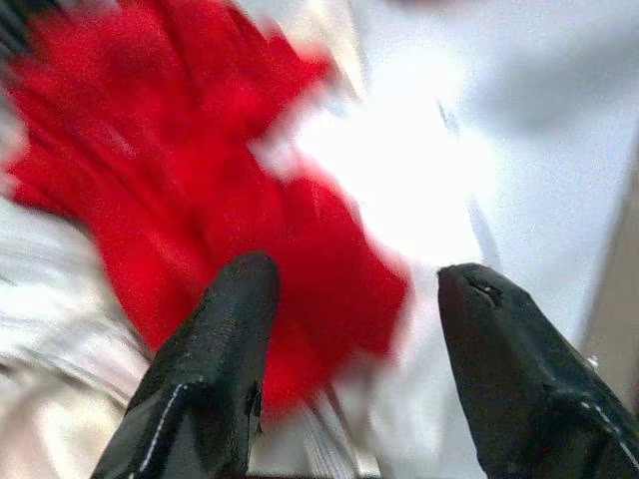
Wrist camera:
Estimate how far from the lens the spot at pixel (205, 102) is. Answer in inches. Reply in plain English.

About 9.5 inches from the camera.

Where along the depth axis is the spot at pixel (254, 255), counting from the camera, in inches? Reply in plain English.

Its depth is about 3.8 inches.

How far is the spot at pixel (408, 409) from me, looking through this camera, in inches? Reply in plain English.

Depth: 7.0 inches.

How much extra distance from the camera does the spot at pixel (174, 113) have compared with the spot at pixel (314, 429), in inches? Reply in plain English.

2.5 inches more distance.

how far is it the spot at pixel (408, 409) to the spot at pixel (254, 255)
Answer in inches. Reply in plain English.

Somewhere around 4.7 inches.

